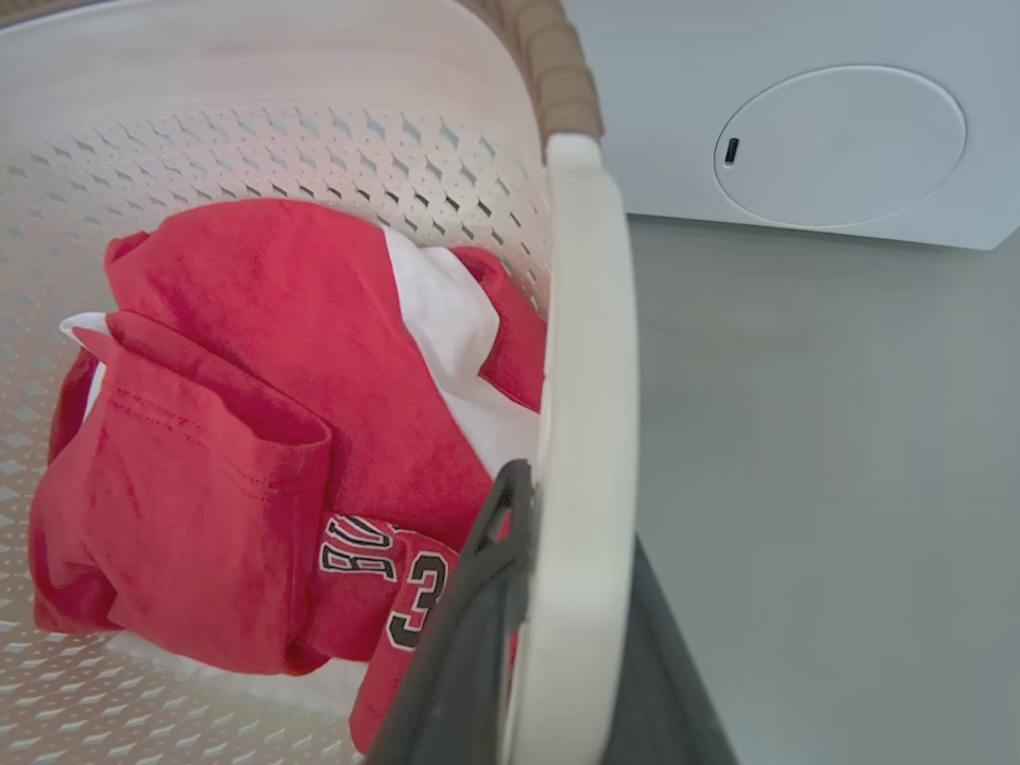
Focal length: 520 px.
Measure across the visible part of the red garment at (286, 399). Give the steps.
Actual size ≈ 14.5 cm
Edge pixels: (188, 656), (355, 219)
Apparent size = √((355 - 188)² + (656 - 219)²) = 468 px
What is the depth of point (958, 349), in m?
0.193
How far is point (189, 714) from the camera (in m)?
0.191
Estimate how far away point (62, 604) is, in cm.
18.0
